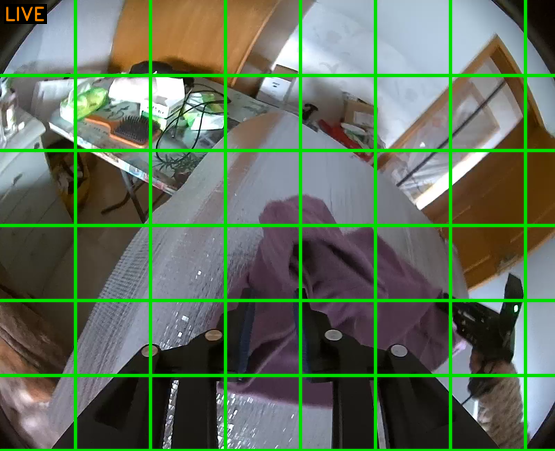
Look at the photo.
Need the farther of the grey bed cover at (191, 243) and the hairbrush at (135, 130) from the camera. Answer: the hairbrush
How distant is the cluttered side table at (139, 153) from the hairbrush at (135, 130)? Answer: 2.8 inches
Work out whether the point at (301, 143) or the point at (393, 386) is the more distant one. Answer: the point at (301, 143)
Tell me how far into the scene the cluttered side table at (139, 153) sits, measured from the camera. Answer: 14.2 inches
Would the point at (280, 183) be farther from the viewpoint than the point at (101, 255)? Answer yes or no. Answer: no
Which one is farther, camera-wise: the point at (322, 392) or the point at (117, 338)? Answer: the point at (322, 392)
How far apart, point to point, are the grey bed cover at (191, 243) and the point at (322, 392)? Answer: 7.6 inches
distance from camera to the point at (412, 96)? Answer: 36.0 inches
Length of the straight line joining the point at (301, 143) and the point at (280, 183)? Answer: 6.0 inches
